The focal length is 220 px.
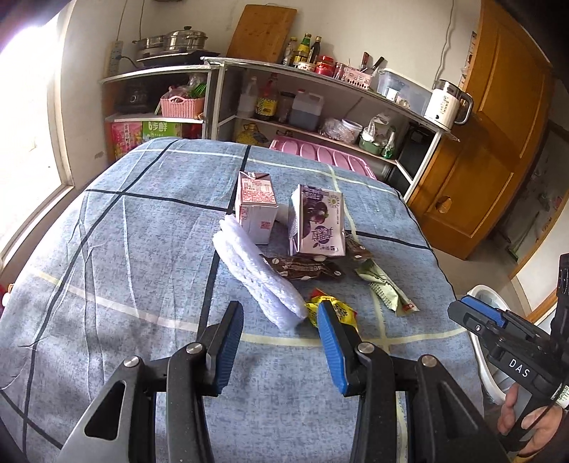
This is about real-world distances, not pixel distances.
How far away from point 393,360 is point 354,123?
4.395ft

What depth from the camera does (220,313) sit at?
17.2cm

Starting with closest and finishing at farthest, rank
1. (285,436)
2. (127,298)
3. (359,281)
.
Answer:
(285,436), (127,298), (359,281)

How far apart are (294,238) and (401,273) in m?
0.154

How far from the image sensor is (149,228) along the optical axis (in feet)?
0.706

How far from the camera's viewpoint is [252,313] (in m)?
0.180

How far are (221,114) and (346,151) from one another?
725 mm

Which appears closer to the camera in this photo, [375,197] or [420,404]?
[420,404]

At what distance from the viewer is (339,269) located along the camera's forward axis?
23.1 cm

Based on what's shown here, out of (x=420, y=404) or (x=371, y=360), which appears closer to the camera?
(x=420, y=404)

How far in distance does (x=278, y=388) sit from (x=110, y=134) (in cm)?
149.2

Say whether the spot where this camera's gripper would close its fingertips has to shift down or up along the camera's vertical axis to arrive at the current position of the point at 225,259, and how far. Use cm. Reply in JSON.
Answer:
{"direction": "up", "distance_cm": 2.6}

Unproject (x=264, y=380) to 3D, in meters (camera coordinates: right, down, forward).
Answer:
(-0.014, 0.099, 0.143)

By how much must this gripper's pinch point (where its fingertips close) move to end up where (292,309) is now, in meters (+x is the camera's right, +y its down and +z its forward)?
(0.008, 0.011, 0.031)

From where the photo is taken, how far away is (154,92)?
791 mm

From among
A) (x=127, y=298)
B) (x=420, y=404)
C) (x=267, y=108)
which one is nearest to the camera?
(x=420, y=404)

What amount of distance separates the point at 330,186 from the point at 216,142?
0.246m

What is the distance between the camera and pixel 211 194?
28.2cm

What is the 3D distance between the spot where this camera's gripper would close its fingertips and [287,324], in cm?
4.1

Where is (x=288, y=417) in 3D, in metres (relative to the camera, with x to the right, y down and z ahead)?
(0.005, 0.122, 0.125)

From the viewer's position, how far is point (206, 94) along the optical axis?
0.723 metres

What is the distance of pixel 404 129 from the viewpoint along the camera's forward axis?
1.058m

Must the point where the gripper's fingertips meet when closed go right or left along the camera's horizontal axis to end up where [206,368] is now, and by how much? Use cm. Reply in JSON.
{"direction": "left", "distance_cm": 2.7}

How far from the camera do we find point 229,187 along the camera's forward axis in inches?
11.85

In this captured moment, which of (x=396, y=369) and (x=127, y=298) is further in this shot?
(x=127, y=298)

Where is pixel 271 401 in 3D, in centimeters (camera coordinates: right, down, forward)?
(-0.8, 11.1, 13.2)

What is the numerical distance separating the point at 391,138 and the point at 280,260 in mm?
1207
